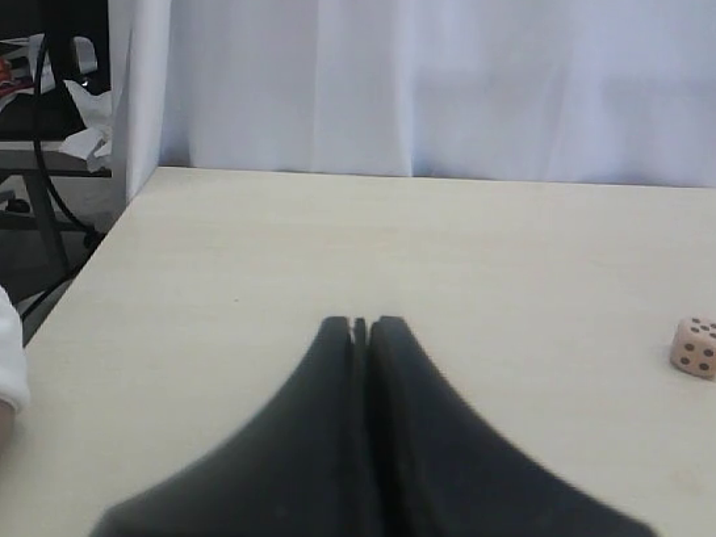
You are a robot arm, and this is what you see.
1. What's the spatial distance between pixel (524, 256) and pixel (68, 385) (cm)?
36.0 cm.
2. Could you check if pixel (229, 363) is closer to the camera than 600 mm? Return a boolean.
True
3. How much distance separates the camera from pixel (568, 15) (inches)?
23.5 in.
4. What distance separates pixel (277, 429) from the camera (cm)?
7.8 cm.
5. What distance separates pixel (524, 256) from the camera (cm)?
55.2 cm.
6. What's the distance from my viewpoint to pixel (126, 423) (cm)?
39.7 cm.
